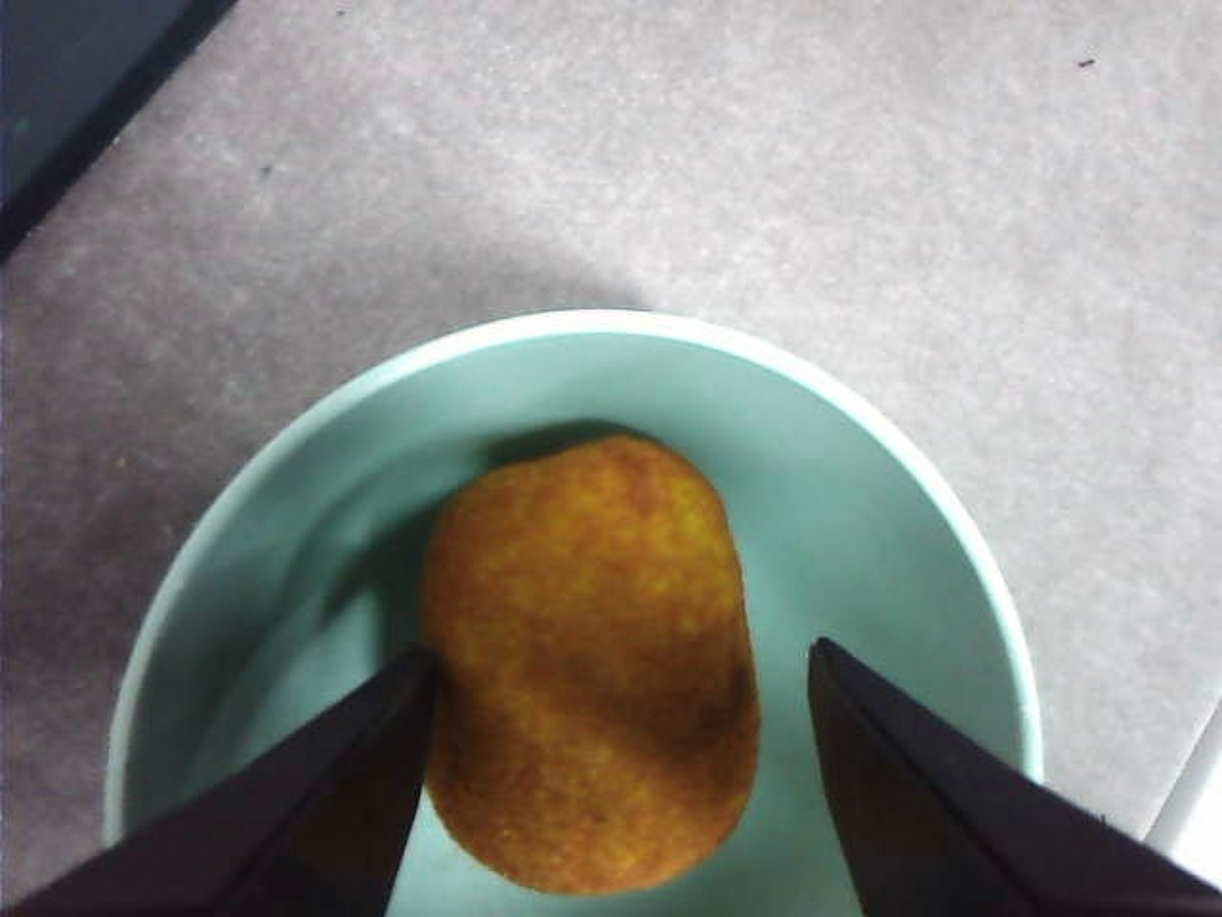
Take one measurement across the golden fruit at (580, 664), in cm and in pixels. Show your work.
Actual span ≈ 4.6 cm
Edges: (441, 668), (752, 661)
Span in pixels = √((752 − 441)² + (668 − 661)²) = 311 px
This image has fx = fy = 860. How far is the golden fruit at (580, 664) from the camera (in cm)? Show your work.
Depth = focal length × actual span ÷ span in pixels = 860 × 4.6 ÷ 311 = 12.7 cm
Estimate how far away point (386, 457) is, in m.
0.13
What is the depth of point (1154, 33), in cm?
20.4
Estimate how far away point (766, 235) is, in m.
0.18
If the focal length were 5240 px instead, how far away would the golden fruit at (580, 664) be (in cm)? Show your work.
Depth = focal length × actual span ÷ span in pixels = 5240 × 4.6 ÷ 311 = 77.5 cm
